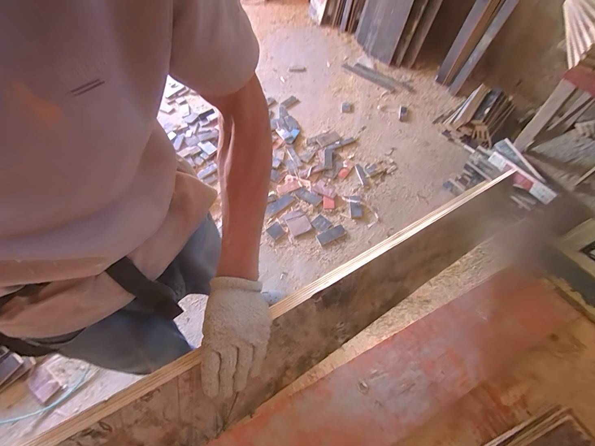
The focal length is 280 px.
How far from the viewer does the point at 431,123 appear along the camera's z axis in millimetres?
1904

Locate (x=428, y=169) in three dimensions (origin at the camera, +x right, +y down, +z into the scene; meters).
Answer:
(0.807, -0.325, 1.743)

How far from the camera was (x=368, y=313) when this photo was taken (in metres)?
0.532

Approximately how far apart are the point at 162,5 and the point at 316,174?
1.578 metres

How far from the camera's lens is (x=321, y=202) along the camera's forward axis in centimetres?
164.3

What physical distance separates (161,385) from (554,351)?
75.1cm

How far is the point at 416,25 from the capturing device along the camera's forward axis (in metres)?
1.950

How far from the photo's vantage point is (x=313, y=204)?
164.1 cm

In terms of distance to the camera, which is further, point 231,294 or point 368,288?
point 368,288

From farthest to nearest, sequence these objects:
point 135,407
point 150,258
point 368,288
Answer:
point 368,288 > point 150,258 > point 135,407

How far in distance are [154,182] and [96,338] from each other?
0.950 feet

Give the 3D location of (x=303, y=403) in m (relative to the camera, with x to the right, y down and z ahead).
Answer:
(0.011, 0.346, 0.546)

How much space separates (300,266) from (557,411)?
105.9cm

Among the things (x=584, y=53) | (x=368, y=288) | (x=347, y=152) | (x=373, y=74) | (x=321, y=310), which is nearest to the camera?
(x=321, y=310)

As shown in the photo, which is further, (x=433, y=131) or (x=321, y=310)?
(x=433, y=131)

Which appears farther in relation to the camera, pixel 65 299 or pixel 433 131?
pixel 433 131

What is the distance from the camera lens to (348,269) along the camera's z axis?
1.531 ft

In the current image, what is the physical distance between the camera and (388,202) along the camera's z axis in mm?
1623

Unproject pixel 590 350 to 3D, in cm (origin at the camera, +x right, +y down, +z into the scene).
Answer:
(60.5, 26.4, 58.7)

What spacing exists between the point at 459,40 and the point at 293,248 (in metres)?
1.764

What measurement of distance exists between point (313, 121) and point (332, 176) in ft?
1.785

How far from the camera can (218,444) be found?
0.521 meters

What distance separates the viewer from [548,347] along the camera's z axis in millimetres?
600
